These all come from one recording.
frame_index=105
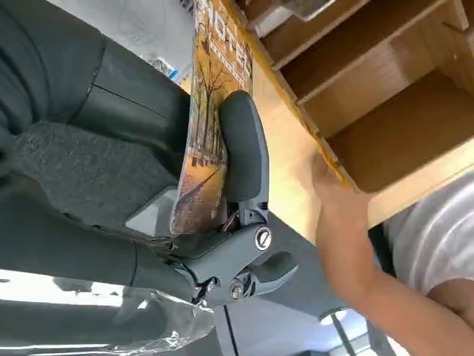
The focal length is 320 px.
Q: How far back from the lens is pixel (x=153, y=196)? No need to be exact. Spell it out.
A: One hundred fifty-four centimetres.
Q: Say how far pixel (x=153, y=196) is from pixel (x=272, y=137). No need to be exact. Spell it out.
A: One hundred twenty-six centimetres.
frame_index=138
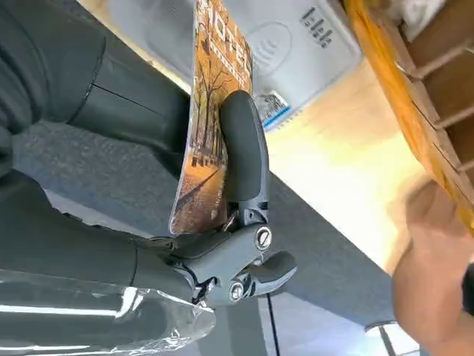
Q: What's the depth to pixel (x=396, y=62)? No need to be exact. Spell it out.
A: Fourteen centimetres.
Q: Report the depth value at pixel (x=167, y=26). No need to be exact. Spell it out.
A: Sixteen centimetres.
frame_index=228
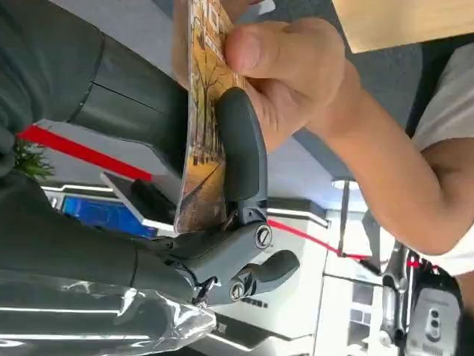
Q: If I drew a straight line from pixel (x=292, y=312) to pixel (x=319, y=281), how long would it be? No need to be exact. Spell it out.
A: Sixty-three centimetres.
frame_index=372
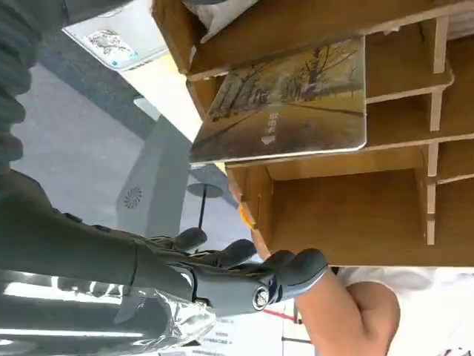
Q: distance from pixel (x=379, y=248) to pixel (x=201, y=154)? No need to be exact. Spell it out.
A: Fourteen centimetres.
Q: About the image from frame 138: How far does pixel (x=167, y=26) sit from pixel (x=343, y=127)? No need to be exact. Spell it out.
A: Sixteen centimetres.
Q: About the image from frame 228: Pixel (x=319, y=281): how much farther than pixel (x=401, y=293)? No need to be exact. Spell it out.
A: Three hundred thirty-eight centimetres.
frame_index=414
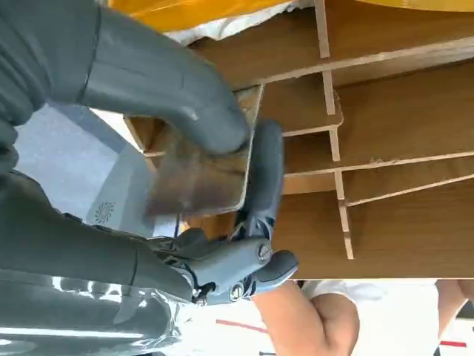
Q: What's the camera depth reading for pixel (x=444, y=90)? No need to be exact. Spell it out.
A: Sixteen centimetres.
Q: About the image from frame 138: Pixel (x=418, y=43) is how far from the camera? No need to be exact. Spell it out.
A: Fourteen centimetres.
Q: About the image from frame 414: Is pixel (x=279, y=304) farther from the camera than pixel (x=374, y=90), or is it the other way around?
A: Pixel (x=279, y=304).
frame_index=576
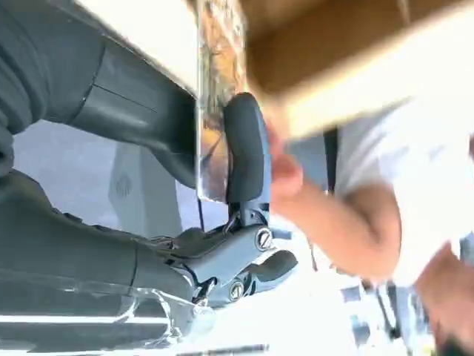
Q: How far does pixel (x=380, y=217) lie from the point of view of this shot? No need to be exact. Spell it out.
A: Sixty-two centimetres.
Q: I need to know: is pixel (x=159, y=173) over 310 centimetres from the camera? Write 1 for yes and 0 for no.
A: 0
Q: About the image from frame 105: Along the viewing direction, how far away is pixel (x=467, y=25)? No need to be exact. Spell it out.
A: Eighteen centimetres.
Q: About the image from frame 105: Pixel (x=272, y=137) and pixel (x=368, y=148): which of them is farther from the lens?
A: Pixel (x=272, y=137).
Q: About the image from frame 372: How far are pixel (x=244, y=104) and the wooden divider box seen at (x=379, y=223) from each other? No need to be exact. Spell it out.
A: Thirteen centimetres.
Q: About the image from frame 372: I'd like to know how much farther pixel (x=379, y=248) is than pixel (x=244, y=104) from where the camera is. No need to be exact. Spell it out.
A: Eight centimetres.
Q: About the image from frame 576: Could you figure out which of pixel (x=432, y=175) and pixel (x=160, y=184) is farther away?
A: Pixel (x=160, y=184).
